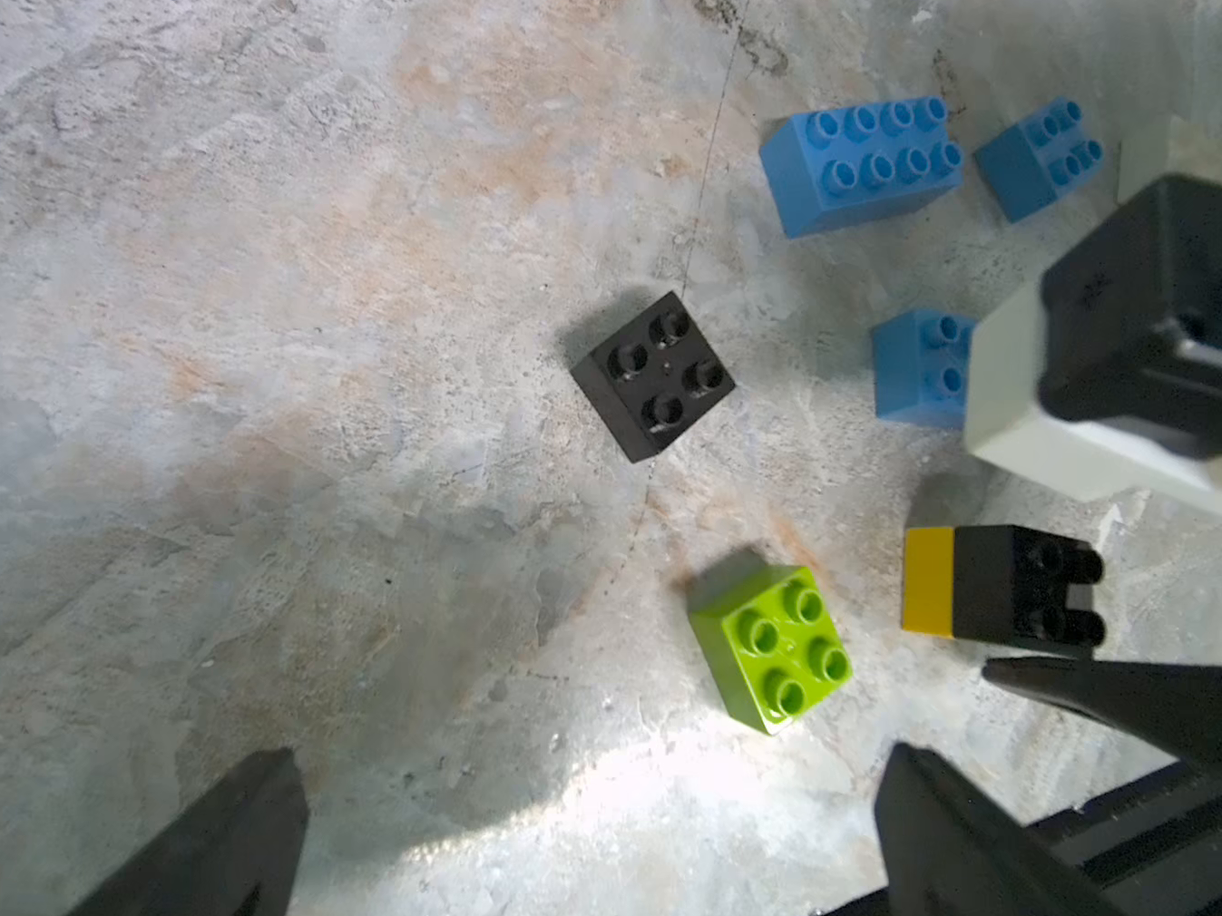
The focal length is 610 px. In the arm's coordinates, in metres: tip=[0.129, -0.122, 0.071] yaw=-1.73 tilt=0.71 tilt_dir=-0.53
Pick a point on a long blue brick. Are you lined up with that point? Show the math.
Long blue brick: at (862, 160)
Spot straight below the gripper: (510, 687)
Error right in the image ~ 0.109 m
Error up in the image ~ 0.151 m
Image right, in the arm's axes = (cos(yaw), sin(yaw)) = (cos(-1.73), sin(-1.73)) = (-0.159, -0.987)
Image up, in the arm's axes = (-sin(yaw), cos(yaw)) = (0.987, -0.159)
Move = error right * image right + error up * image up = 0.109 * (-0.159, -0.987) + 0.151 * (0.987, -0.159) = (0.132, -0.132) m
Goal = tip + move = (0.129, -0.122) + (0.132, -0.132) = (0.261, -0.254) m
Distance to move = sqrt(0.132**2 + (-0.132)**2) = 0.187 m
Lined up (within 0.02 m)? 0.187 >= 0.02, so no
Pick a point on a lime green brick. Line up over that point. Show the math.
Lime green brick: at (768, 645)
Spot straight below the gripper: (510, 687)
Error right in the image ~ 0.064 m
Error up in the image ~ 0.009 m
Image right, in the arm's axes = (cos(yaw), sin(yaw)) = (cos(-1.73), sin(-1.73)) = (-0.159, -0.987)
Image up, in the arm's axes = (-sin(yaw), cos(yaw)) = (0.987, -0.159)
Move = error right * image right + error up * image up = 0.064 * (-0.159, -0.987) + 0.009 * (0.987, -0.159) = (-0.001, -0.065) m
Goal = tip + move = (0.129, -0.122) + (-0.001, -0.065) = (0.128, -0.187) m
Distance to move = sqrt((-0.001)**2 + (-0.065)**2) = 0.065 m
Lined up before the move (within 0.02 m)? 0.065 >= 0.02, so no
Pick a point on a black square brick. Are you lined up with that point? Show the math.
Black square brick: at (655, 373)
Spot straight below the gripper: (510, 687)
Error right in the image ~ 0.034 m
Error up in the image ~ 0.076 m
Image right, in the arm's axes = (cos(yaw), sin(yaw)) = (cos(-1.73), sin(-1.73)) = (-0.159, -0.987)
Image up, in the arm's axes = (-sin(yaw), cos(yaw)) = (0.987, -0.159)
Move = error right * image right + error up * image up = 0.034 * (-0.159, -0.987) + 0.076 * (0.987, -0.159) = (0.070, -0.046) m
Goal = tip + move = (0.129, -0.122) + (0.070, -0.046) = (0.199, -0.168) m
Distance to move = sqrt(0.070**2 + (-0.046)**2) = 0.084 m
Lined up (within 0.02 m)? 0.084 >= 0.02, so no
